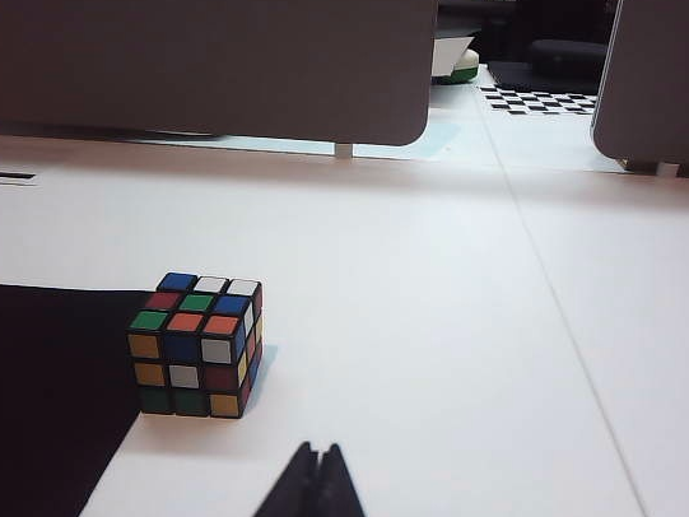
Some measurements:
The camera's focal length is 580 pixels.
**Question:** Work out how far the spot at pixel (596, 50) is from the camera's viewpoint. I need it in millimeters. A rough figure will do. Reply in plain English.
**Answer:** The distance between the lens and the spot at pixel (596, 50) is 1149 mm.

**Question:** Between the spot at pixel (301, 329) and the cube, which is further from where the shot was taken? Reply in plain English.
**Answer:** Of the cube and the spot at pixel (301, 329), the one with the larger depth is the spot at pixel (301, 329).

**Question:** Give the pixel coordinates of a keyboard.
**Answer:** I can't answer that: there isn't a keyboard in the photo.

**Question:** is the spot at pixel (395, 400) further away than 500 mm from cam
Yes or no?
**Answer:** no

